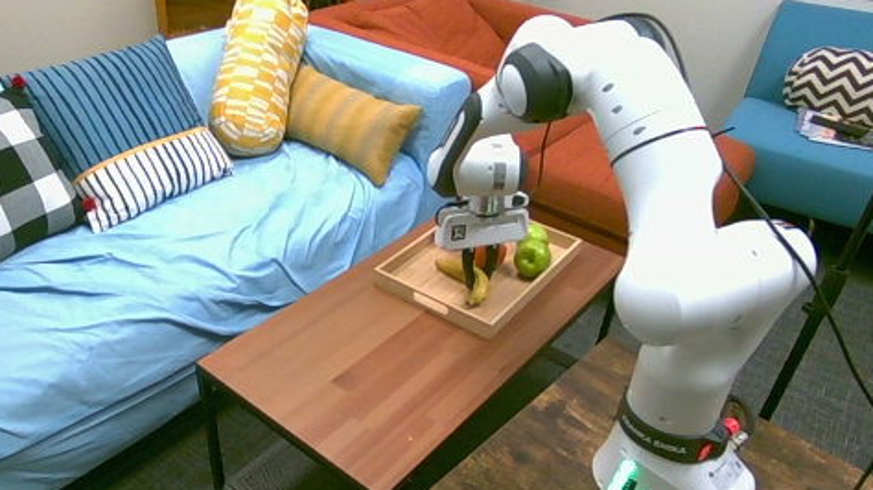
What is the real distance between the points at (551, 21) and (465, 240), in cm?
52.8
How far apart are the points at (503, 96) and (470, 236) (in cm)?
39.1
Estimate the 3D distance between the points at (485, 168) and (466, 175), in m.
0.04
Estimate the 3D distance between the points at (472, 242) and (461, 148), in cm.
29.0
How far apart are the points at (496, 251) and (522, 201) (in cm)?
11.6
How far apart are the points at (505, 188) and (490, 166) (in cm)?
5.3
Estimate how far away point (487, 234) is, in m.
1.47
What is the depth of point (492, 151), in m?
1.30
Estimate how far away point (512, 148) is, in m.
1.31
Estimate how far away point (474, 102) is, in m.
1.16
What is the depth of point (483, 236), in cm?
146.5
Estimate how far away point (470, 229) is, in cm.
144.9
